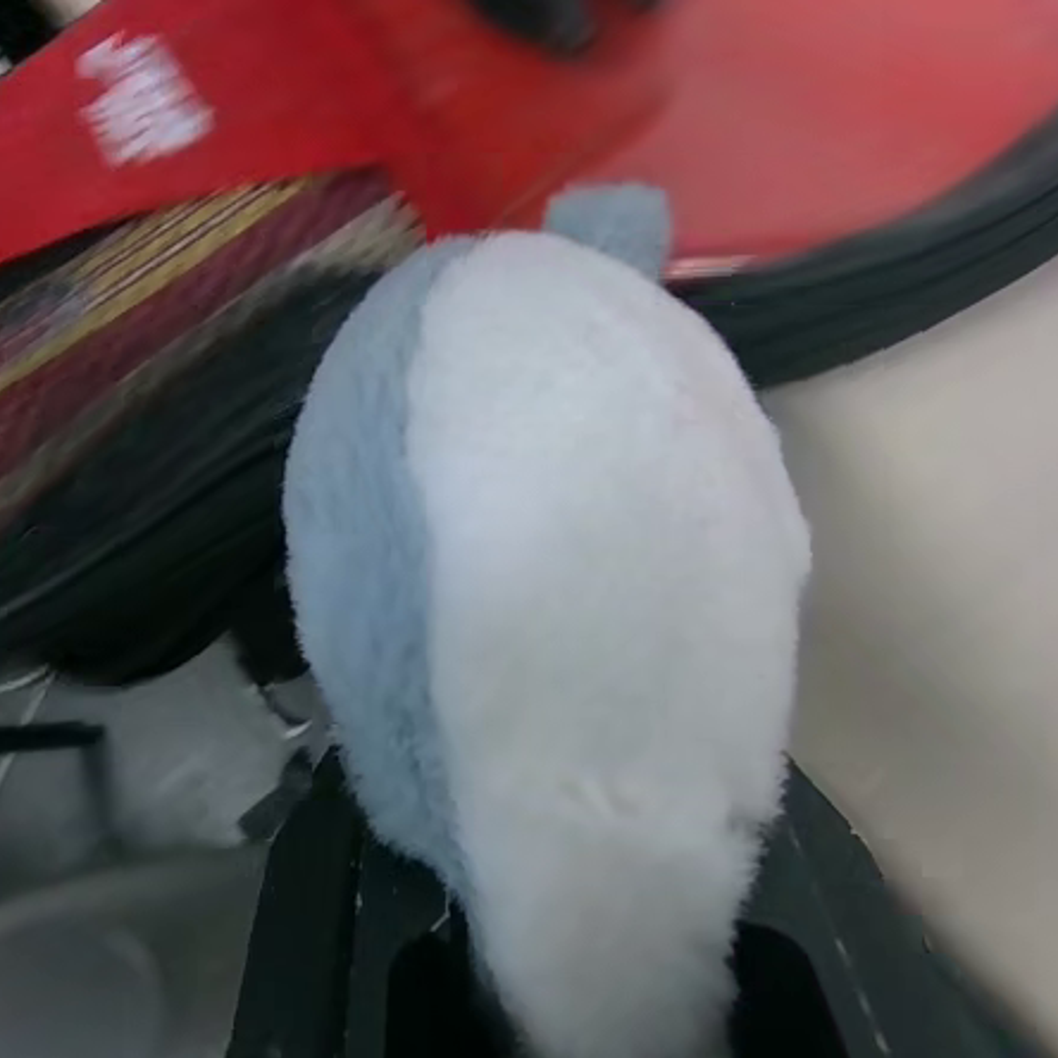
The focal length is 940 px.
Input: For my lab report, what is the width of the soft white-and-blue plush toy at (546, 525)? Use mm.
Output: About 34 mm.
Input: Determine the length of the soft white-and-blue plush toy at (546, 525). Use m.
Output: About 0.059 m.
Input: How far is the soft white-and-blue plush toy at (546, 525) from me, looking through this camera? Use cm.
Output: About 5.9 cm.
